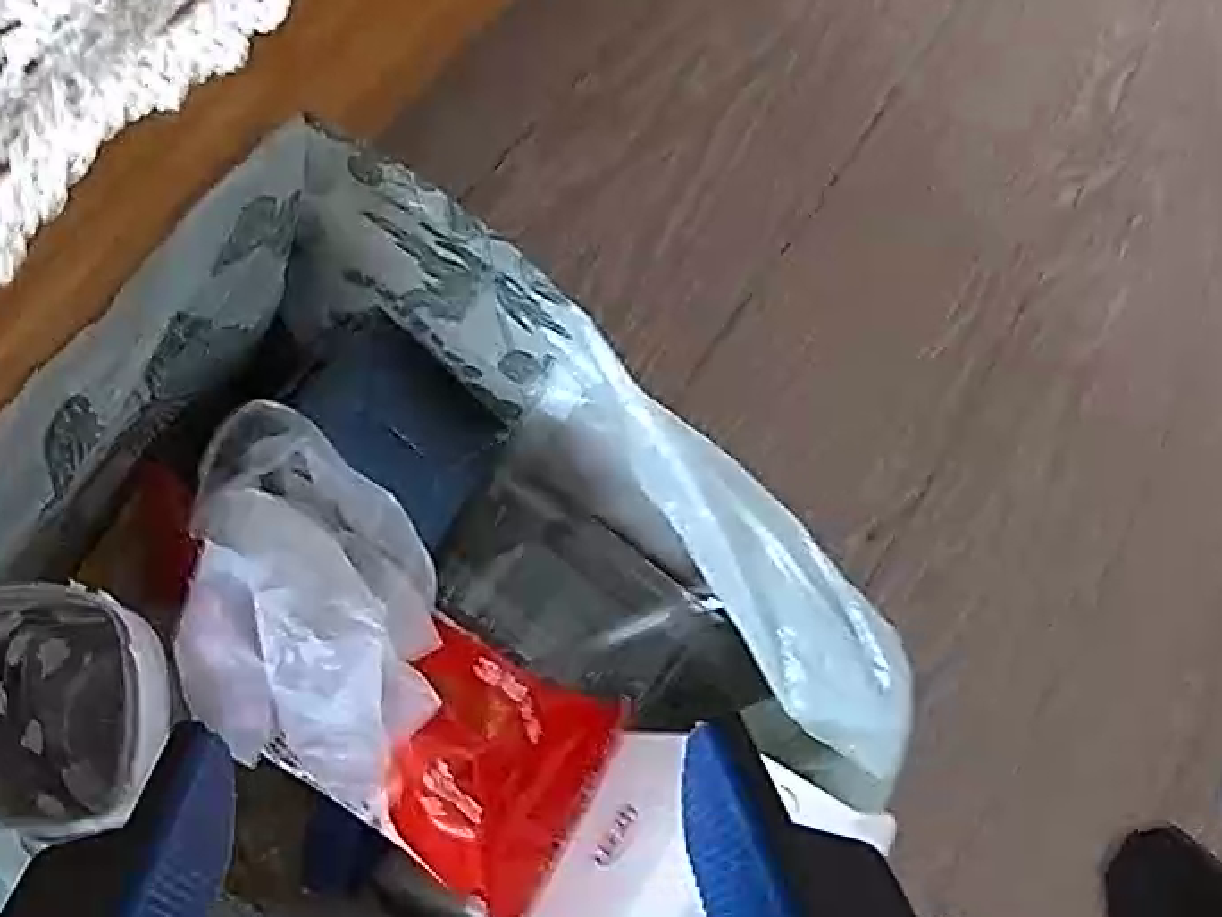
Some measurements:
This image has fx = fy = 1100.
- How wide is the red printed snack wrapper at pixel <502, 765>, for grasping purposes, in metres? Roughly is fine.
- Something like 0.05 m.
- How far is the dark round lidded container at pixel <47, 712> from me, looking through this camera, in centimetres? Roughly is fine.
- It's 27 cm away.
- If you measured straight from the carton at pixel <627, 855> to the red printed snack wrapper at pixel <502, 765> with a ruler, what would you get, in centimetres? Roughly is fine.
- About 4 cm apart.
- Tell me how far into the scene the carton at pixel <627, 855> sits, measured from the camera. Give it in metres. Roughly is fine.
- 0.27 m or so.
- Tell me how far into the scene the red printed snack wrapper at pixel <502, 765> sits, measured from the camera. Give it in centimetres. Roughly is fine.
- The camera is 29 cm from the red printed snack wrapper at pixel <502, 765>.
